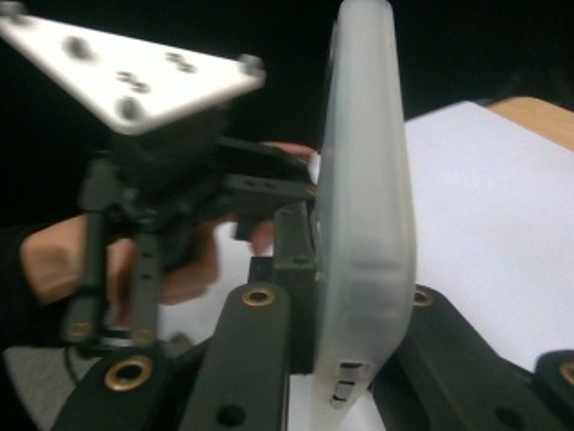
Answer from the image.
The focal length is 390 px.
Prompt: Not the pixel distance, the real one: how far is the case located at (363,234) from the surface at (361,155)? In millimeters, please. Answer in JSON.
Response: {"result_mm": 15}

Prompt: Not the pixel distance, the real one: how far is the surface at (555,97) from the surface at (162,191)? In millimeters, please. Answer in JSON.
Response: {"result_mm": 1546}

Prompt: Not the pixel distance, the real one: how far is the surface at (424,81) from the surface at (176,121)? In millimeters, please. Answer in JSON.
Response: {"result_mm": 1312}

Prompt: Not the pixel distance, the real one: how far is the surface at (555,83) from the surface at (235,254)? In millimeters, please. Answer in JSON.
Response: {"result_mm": 1396}

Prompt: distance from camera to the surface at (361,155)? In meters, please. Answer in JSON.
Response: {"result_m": 0.06}

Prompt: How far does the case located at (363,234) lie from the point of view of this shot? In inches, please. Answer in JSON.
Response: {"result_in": 2}

